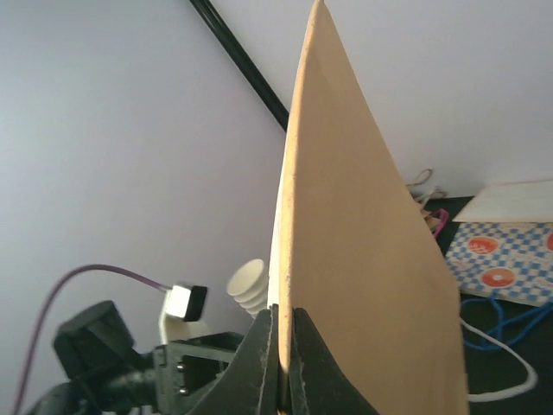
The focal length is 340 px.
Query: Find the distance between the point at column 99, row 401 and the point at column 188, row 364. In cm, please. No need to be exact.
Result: They're about 13 cm apart.
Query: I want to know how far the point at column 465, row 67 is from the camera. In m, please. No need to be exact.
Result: Roughly 0.57 m.
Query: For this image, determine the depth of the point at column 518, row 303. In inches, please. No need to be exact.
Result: Somewhere near 19 in.
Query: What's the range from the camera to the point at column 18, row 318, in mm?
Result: Somewhere near 640 mm.
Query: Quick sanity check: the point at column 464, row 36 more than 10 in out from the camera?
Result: Yes
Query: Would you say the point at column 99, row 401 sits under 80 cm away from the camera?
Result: Yes
